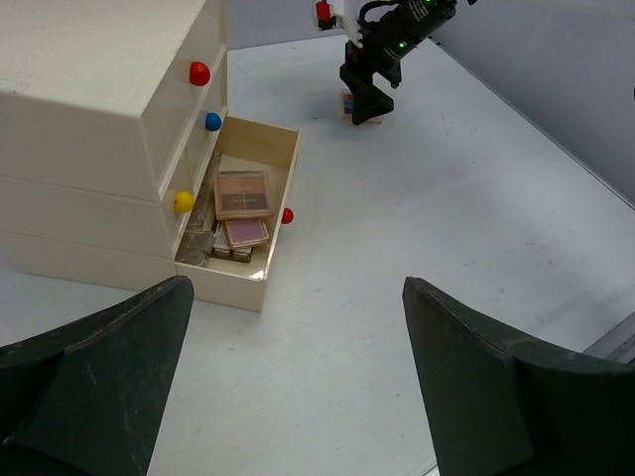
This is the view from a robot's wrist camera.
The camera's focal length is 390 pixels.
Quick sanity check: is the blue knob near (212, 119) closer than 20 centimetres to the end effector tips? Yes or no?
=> no
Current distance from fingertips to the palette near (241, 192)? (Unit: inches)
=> Roughly 13.3 inches.
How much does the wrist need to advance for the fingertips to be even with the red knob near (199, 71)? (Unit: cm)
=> 22.8 centimetres in the pointing direction.
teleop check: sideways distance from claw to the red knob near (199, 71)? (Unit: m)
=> My estimate is 0.087 metres left.
